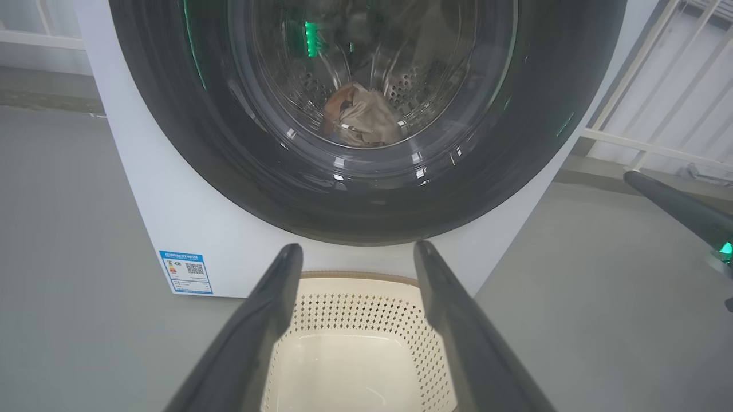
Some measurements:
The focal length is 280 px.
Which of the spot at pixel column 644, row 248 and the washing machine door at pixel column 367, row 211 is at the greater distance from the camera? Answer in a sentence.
Of the spot at pixel column 644, row 248 and the washing machine door at pixel column 367, row 211, the camera is farther from the spot at pixel column 644, row 248.
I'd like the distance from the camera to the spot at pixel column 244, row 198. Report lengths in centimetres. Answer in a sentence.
Relative to the camera, the spot at pixel column 244, row 198 sits at a depth of 33.9 centimetres.
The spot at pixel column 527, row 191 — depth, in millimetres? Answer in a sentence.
The z-distance from the camera to the spot at pixel column 527, row 191 is 405 millimetres.
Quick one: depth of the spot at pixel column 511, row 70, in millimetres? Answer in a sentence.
From the lens, the spot at pixel column 511, row 70 is about 295 millimetres away.
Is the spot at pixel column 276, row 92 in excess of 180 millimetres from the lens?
Yes.
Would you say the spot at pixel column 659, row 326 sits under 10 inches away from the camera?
No.
